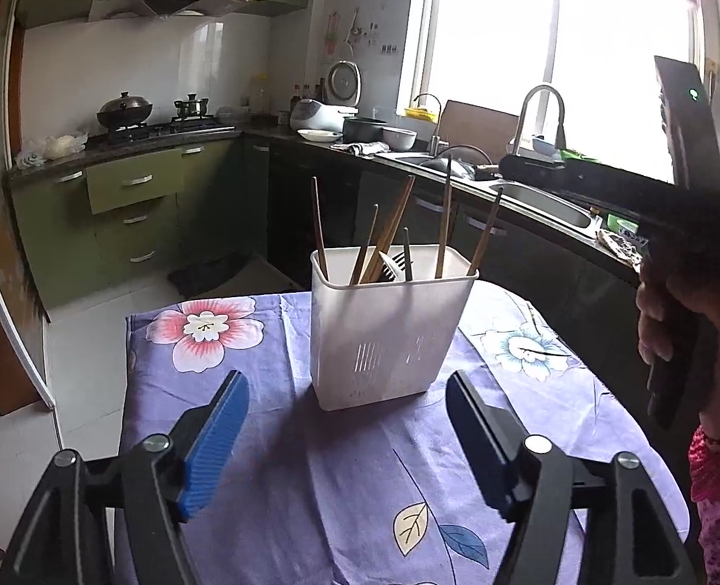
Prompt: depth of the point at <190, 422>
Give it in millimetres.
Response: 88

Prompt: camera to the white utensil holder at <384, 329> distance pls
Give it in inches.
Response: 11.3

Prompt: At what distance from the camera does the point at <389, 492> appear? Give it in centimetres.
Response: 26.6

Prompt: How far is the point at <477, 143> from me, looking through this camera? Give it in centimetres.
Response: 131.1

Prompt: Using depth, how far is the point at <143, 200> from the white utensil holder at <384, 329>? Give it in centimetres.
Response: 151.8

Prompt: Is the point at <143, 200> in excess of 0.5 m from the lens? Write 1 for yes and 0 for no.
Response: 1

